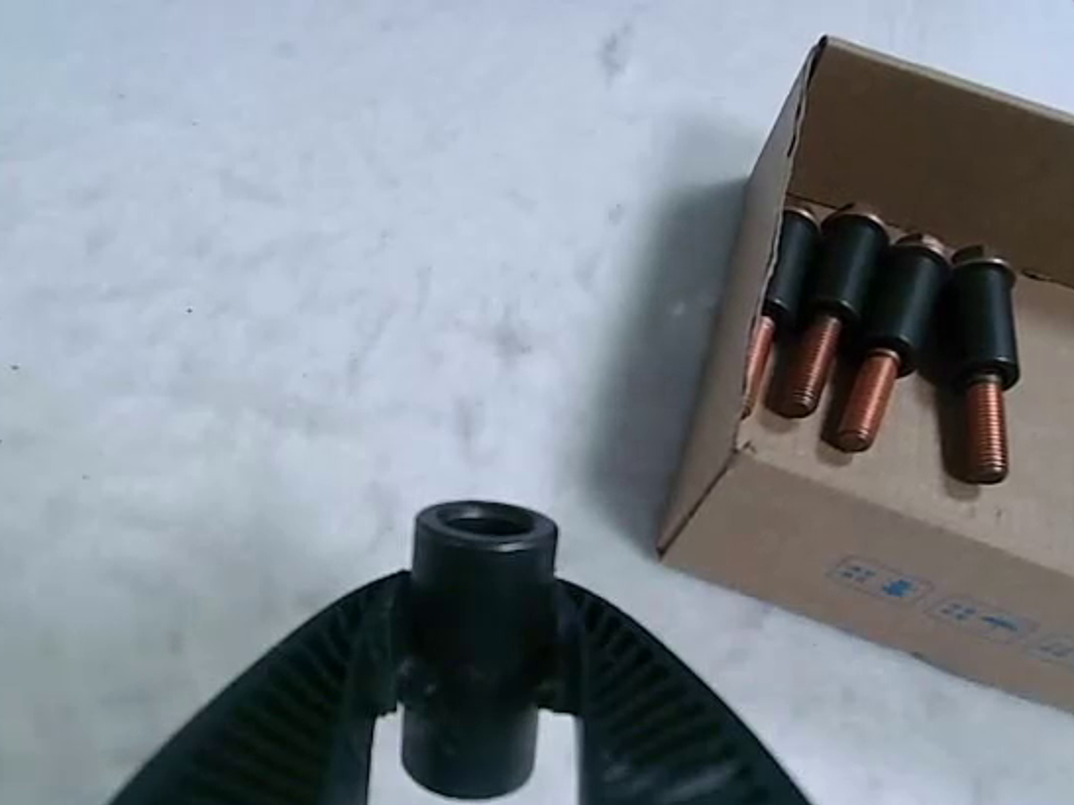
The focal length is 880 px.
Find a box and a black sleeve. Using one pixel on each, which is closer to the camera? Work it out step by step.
Box: pixel (862, 540), depth ~ 17.8 cm
Black sleeve: pixel (478, 629), depth ~ 12.2 cm
Depths: 12.2 < 17.8
Answer: black sleeve
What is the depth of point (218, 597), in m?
0.194
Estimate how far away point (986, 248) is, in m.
0.252
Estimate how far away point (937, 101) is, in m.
0.244
